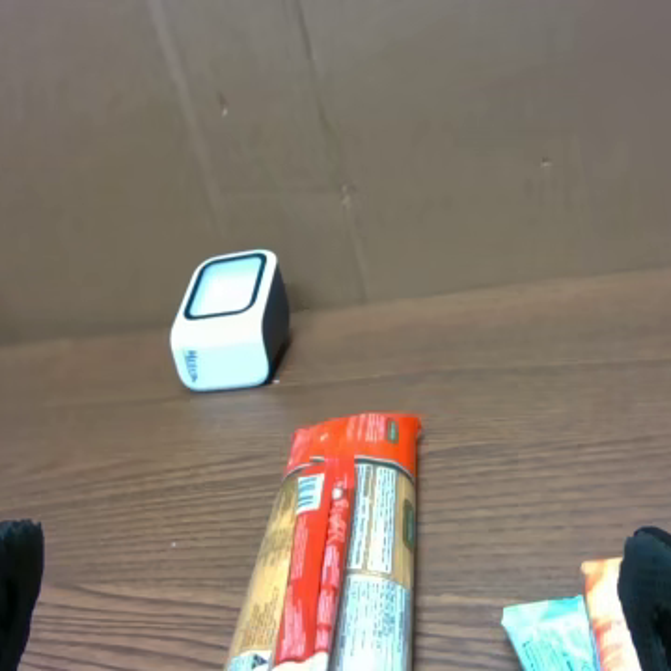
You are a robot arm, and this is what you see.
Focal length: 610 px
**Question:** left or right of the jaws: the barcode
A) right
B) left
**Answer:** B

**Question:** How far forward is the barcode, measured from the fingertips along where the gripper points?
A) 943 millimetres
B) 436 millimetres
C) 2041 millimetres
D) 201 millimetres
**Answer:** D

